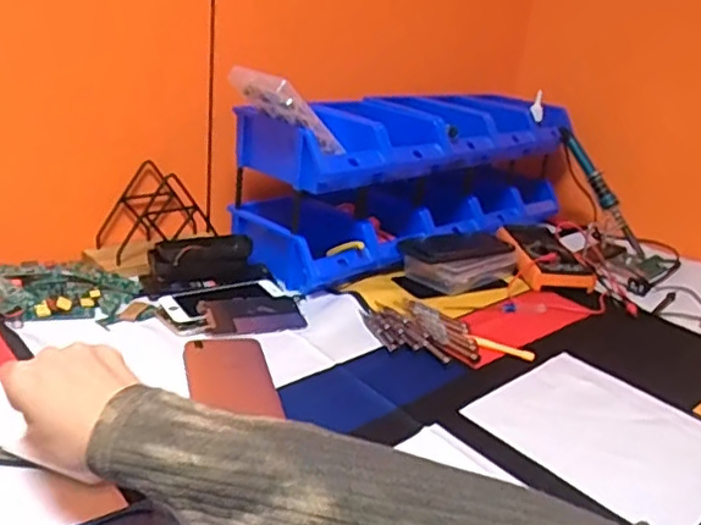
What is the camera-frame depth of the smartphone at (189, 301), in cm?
78.2
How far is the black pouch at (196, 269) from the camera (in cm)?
82.9
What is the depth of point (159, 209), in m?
0.838
